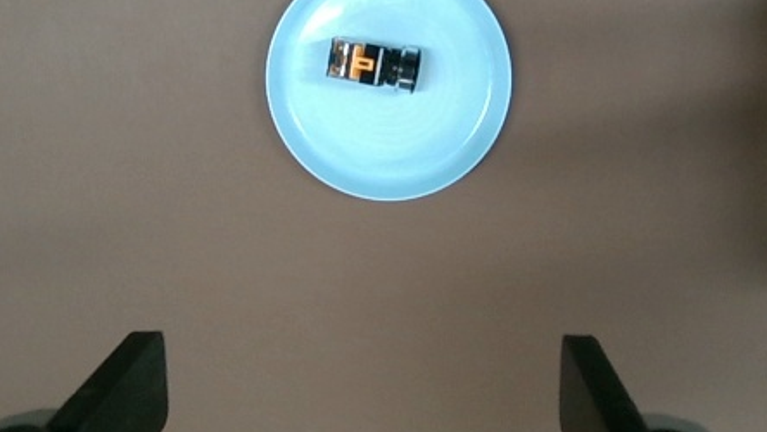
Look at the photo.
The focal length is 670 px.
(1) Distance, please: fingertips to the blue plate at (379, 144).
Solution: 362 millimetres.
